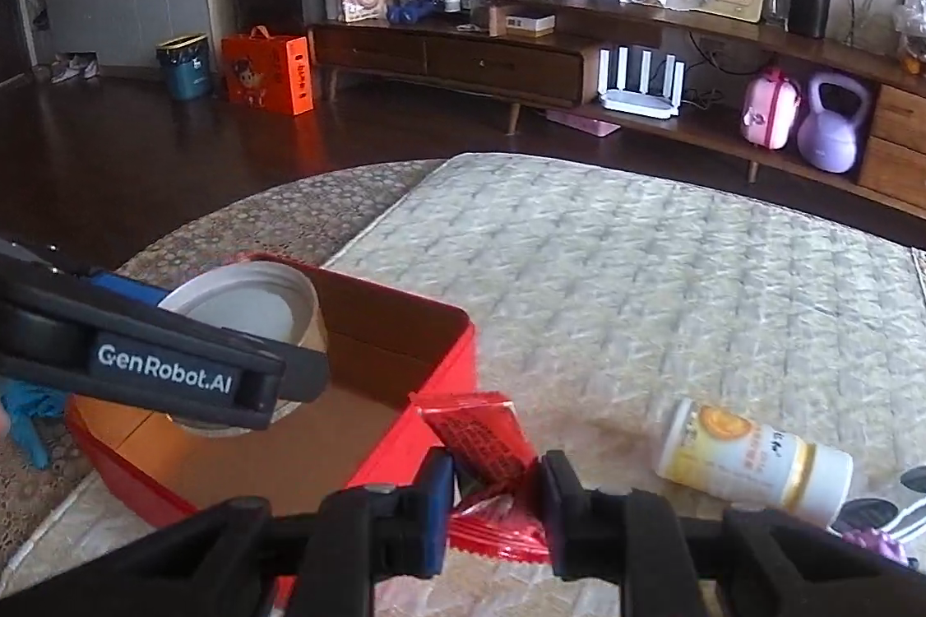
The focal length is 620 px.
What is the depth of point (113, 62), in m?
3.06
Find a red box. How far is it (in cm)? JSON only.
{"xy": [395, 342], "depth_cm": 39.1}
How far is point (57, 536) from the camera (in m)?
0.28
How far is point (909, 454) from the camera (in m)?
0.33
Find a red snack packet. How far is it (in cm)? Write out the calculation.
Location: (478, 428)
Endpoints: (465, 394), (509, 559)
Apparent span = √((509 − 465)² + (559 − 394)²) = 171 px
Actual span ≈ 4.0 cm
Distance = focal length × actual span ÷ apparent span = 620 × 4.0 ÷ 171 = 14.5 cm
